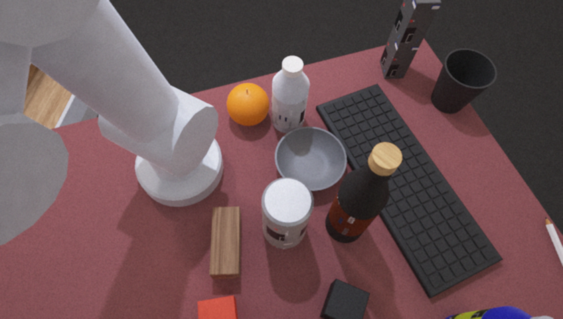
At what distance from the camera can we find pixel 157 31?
6.485 ft

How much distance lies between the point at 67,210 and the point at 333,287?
420 mm

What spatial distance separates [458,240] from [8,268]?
2.166 ft

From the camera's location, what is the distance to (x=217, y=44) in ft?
6.40

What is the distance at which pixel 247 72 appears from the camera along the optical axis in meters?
1.87

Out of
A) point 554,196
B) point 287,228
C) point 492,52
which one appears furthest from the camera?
point 492,52

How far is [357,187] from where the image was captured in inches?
16.37

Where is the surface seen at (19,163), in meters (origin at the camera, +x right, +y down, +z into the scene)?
(-0.184, 0.003, 0.256)

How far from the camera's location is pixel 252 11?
2.07 m

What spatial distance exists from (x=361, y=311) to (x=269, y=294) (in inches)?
5.12

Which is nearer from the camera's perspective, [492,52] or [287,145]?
[287,145]

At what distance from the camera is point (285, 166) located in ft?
1.98

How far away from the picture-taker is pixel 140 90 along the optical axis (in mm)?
346

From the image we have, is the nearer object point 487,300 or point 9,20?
point 9,20

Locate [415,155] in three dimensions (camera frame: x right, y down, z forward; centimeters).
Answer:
(22.7, -0.6, 61.5)

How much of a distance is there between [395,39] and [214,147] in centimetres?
36.7

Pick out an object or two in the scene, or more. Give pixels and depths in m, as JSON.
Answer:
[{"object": "block", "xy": [226, 243], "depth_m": 0.515}, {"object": "box", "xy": [407, 36], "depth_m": 0.608}, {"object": "can", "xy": [286, 211], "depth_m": 0.448}, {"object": "bottle", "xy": [289, 96], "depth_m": 0.551}]

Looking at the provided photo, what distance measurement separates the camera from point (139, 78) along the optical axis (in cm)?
34.0
